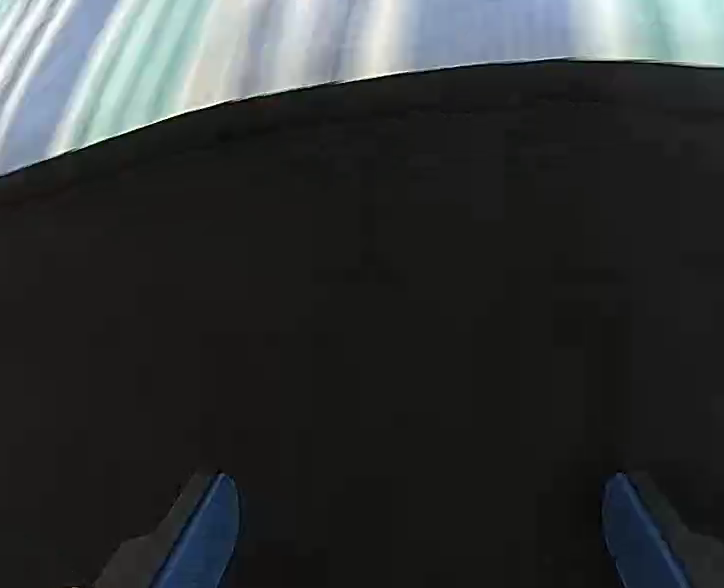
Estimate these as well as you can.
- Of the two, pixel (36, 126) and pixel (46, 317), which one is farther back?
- It's pixel (36, 126).
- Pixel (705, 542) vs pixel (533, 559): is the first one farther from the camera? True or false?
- false
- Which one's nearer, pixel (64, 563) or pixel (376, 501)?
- That's pixel (376, 501).
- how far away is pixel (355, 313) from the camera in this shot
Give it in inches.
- I'd say 5.9 in.
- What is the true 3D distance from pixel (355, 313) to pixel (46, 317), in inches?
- 4.4 in
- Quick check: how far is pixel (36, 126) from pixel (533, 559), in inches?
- About 11.2 in, straight-line.
